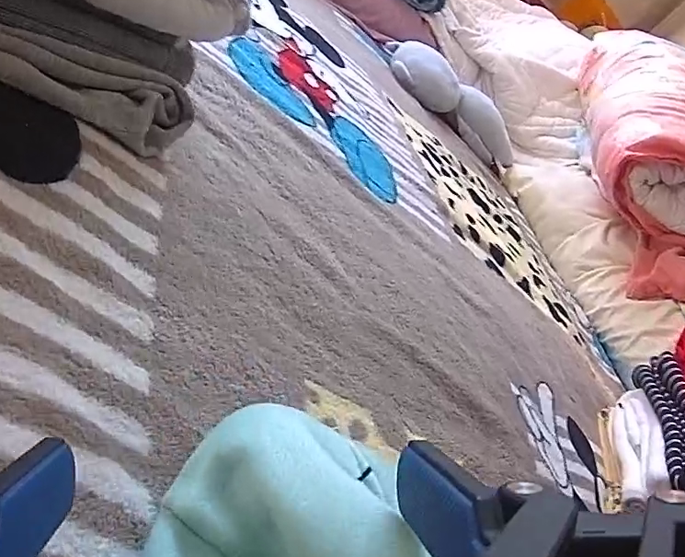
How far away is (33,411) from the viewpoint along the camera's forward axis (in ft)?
0.56

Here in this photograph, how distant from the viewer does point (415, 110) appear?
0.89 metres

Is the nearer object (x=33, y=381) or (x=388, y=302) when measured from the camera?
(x=33, y=381)

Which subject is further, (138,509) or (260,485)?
(138,509)

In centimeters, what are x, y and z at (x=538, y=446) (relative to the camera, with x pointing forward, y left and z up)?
(46.0, -14.0, -11.6)

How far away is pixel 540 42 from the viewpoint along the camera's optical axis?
4.101 ft

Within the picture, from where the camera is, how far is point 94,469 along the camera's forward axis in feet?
0.57

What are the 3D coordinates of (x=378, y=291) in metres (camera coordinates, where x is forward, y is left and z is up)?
(0.407, -0.021, -0.007)

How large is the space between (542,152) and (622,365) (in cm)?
44.6

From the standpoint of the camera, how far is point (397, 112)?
0.80m

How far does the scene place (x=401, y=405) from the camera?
34.5 centimetres

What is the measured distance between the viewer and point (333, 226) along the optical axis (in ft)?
1.36

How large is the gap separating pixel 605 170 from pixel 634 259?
12.9 centimetres

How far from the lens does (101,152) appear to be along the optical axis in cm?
27.4

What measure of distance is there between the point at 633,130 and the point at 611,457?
484 millimetres

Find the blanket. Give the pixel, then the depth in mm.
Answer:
[290, 252], 351 mm

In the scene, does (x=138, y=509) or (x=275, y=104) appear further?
(x=275, y=104)

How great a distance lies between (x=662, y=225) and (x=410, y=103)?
0.39m
